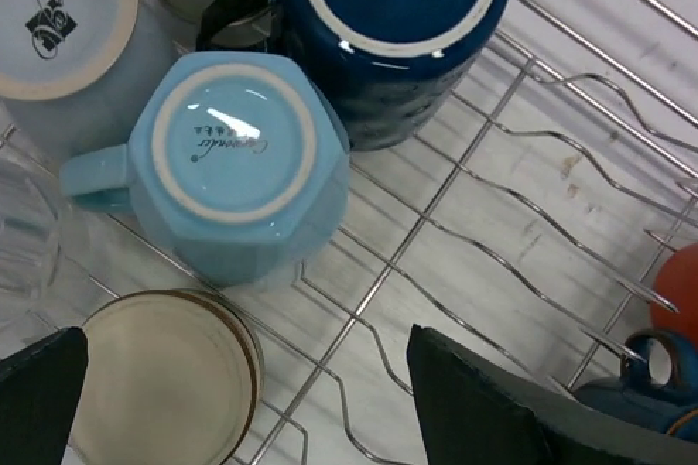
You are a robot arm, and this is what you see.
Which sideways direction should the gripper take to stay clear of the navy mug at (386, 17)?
left
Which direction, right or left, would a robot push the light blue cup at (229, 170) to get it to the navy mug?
right
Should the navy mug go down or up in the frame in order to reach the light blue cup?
down
